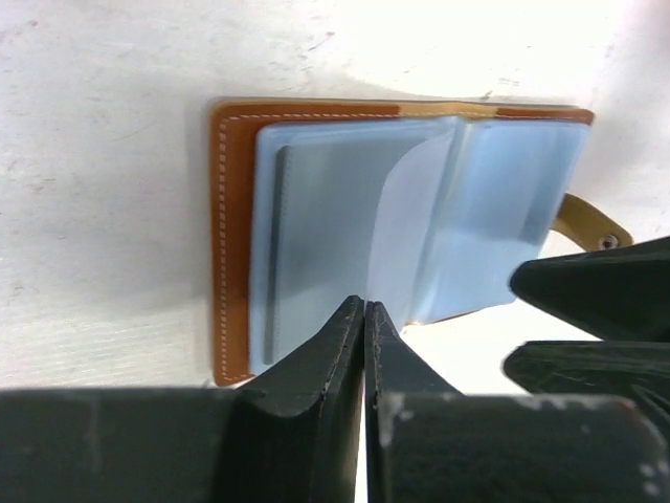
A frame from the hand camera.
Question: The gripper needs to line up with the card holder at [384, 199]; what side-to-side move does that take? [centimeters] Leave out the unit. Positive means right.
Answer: +0.6

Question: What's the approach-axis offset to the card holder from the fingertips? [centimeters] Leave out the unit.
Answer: 3.5

